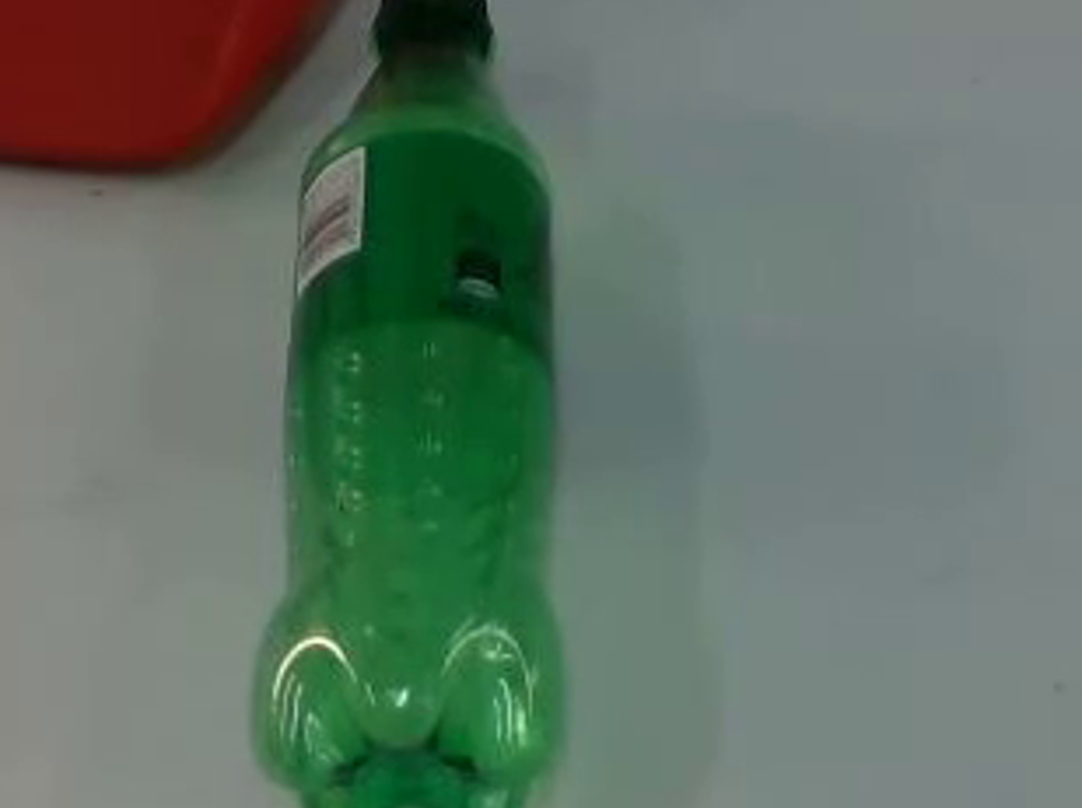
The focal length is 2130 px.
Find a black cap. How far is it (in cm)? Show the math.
Position in the image: (432, 5)
Opposite edges: (379, 10), (484, 10)
Apparent size = 484 - 379 = 105 px
True size: about 2.8 cm
Distance from the camera = focal length * true size / apparent size = 2130 * 2.8 / 105 = 56.8 cm
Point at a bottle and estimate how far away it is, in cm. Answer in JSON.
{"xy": [411, 659], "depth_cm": 40.8}
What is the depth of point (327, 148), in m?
0.503
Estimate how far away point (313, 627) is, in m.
0.420
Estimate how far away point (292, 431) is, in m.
0.458
